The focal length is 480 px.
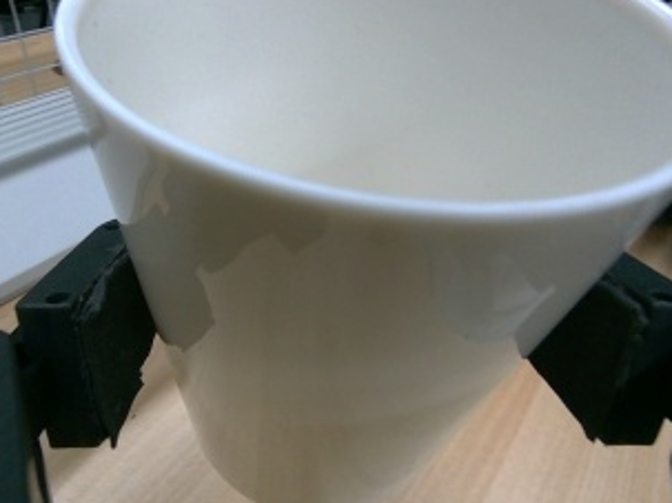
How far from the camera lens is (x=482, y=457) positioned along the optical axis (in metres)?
0.22

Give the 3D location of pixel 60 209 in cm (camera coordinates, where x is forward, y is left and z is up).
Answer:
(25.8, 15.4, 2.4)

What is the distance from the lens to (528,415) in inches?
9.45

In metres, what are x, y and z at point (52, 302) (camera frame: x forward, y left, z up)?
(0.070, 0.043, -0.008)

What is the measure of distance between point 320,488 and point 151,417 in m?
0.14

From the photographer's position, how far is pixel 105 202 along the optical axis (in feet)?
0.88

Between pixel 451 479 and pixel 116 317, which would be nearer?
pixel 116 317

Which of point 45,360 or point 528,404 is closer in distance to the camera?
point 45,360

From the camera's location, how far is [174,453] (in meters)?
0.19

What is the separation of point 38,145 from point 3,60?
0.561ft

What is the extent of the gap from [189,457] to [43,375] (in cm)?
14.2

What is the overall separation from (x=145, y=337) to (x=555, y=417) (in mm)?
220

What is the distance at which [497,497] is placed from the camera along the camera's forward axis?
207 mm

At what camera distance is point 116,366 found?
0.08m

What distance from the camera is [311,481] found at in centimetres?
8.6

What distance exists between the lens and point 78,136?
0.31 meters

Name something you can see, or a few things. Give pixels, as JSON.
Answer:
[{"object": "white cup", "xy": [384, 242]}]

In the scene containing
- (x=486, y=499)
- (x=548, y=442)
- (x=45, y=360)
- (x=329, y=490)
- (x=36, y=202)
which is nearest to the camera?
(x=45, y=360)
